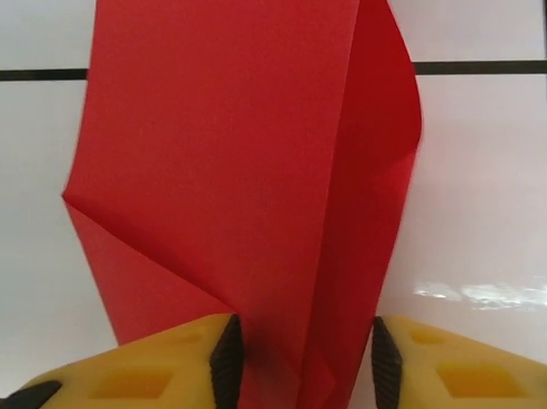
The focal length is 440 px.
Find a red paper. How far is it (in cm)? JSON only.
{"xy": [250, 139], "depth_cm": 11.8}
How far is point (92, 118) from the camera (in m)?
0.133
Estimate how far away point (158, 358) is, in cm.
7.1
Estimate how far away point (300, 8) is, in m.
0.118
